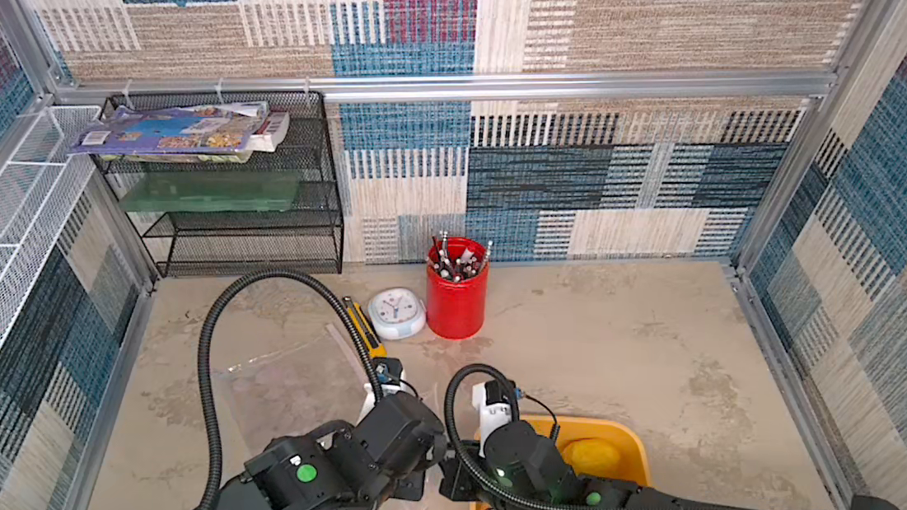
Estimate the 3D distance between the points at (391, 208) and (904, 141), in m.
0.779
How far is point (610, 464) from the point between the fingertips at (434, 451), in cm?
27.5
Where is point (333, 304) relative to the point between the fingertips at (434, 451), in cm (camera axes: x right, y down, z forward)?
-10.4, -18.5, -19.9
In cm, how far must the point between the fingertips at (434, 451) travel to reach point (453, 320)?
34.3
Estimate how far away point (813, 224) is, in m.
1.057
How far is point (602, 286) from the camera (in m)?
1.206
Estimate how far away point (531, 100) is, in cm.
101.1
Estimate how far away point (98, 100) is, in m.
0.929
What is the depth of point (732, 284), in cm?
122.1
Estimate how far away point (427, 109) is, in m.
1.012
